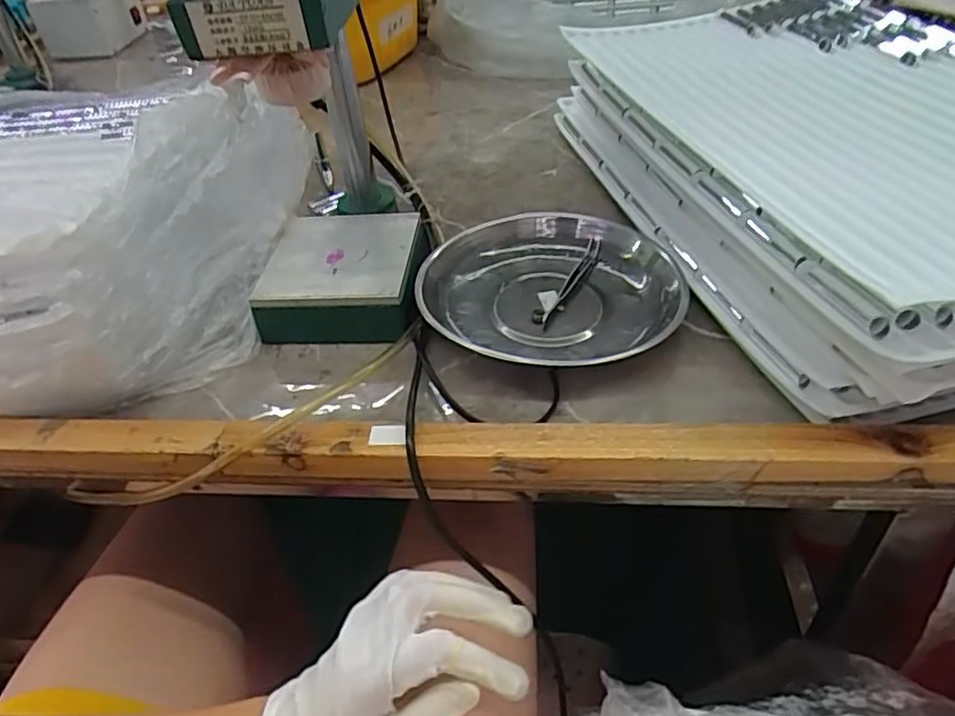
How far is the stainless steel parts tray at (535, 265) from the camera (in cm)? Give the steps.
Edge pixels: (414, 289), (689, 289)
True size ≈ 22.5 cm
Size in pixels = 689 - 414 = 275 px
Focal length ≈ 650 px
Depth = focal length * true size / size in pixels = 650 * 22.5 / 275 = 53.2 cm
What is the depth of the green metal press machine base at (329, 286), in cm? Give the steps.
Edge pixels: (250, 301), (414, 301)
True size ≈ 14.2 cm
Size in pixels = 414 - 250 = 164 px
Depth = focal length * true size / size in pixels = 650 * 14.2 / 164 = 56.3 cm
